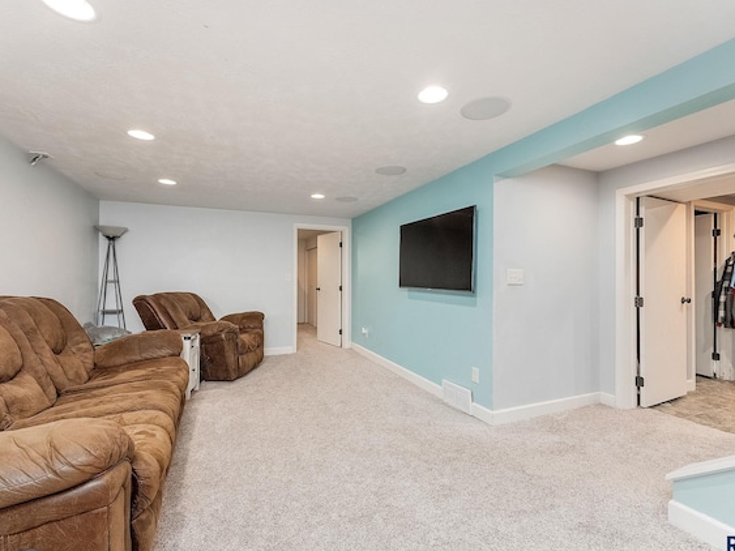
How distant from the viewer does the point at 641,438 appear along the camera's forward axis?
8.17 feet

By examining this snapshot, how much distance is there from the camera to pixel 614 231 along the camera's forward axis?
10.2 feet

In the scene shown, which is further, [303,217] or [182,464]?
[303,217]

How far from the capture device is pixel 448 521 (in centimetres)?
163

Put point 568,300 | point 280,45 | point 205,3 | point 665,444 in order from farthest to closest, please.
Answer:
point 568,300, point 665,444, point 280,45, point 205,3

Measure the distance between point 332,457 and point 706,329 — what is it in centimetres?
444

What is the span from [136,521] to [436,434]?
6.14 feet

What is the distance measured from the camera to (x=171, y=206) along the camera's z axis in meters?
4.66

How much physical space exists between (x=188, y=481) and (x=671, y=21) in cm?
299

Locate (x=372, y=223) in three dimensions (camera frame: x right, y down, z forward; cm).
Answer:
(7, -70, 489)

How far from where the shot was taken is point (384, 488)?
1877 mm

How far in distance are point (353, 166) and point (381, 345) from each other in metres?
2.42

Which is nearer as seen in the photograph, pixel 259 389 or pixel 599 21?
pixel 599 21

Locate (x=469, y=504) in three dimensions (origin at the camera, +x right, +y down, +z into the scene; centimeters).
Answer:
(50, 112, 175)

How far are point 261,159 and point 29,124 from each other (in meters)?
1.39

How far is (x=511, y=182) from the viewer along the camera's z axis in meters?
2.82

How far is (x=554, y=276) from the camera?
3.00 meters

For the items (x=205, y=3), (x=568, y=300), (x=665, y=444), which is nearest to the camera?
(x=205, y=3)

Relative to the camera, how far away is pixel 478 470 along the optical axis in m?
2.07

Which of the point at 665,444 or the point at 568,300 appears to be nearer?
the point at 665,444

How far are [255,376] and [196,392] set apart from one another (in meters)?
0.68

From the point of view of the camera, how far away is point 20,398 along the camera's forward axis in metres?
1.64

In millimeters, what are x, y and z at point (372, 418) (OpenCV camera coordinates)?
(42, 1137, 2842)
